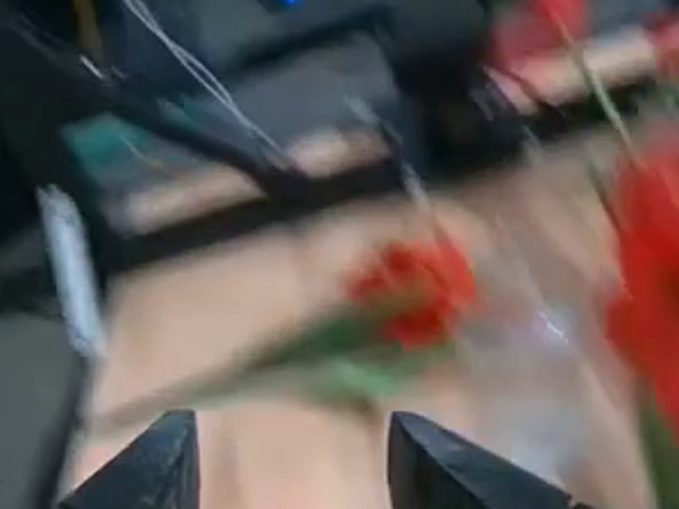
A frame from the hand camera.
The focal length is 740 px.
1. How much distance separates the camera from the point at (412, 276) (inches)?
Approximately 20.3 inches.
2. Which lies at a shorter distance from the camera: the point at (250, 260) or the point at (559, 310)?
The point at (559, 310) is closer to the camera.
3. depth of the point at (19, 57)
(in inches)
23.5 inches or so.
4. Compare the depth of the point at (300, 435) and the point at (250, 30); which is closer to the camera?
The point at (300, 435) is in front.
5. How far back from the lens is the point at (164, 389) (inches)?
22.0 inches from the camera.
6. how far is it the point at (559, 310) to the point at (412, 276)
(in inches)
I'd say 4.0 inches.
